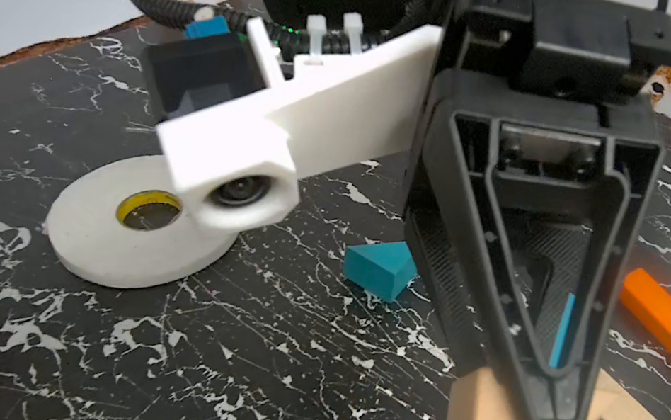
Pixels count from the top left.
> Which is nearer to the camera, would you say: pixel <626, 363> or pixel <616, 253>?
pixel <616, 253>
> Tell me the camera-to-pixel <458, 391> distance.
12.3 centimetres
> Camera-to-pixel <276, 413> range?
27.4 centimetres
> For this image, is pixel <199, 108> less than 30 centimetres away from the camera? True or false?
true
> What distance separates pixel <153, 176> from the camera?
40.1 centimetres
